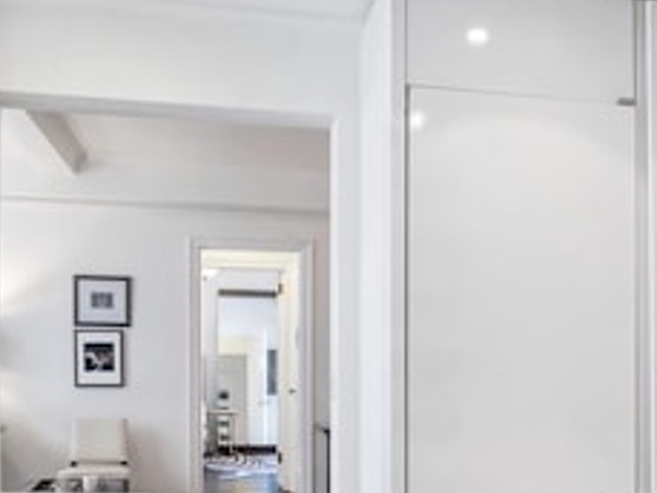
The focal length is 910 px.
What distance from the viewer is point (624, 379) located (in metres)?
2.55

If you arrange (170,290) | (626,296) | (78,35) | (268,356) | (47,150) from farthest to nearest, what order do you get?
(268,356)
(170,290)
(47,150)
(78,35)
(626,296)

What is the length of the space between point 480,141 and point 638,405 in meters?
0.89

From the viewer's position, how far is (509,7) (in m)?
2.68

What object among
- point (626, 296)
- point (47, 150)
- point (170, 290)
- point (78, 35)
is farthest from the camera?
point (170, 290)

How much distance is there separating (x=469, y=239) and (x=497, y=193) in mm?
157

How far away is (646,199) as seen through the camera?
263 cm

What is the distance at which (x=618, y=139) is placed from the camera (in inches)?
105

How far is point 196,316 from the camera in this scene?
6.99 m

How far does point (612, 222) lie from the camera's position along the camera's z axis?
2.61 metres

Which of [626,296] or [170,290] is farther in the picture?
[170,290]

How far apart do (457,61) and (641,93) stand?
1.85 ft

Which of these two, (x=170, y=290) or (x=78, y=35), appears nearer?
(x=78, y=35)

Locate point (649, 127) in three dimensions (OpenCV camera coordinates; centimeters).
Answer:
(95, -35, 265)

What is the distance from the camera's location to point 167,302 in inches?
276

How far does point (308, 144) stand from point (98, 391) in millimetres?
2530

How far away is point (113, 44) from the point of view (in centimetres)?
310

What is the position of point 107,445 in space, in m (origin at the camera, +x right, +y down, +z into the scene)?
(-1.57, 1.46, 6.61)

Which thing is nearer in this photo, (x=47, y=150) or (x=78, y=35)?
(x=78, y=35)

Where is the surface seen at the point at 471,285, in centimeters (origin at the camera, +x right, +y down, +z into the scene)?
(41, 11, 254)

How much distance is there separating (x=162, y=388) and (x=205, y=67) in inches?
167

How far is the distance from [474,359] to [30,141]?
3972mm

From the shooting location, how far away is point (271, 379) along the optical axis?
513 inches
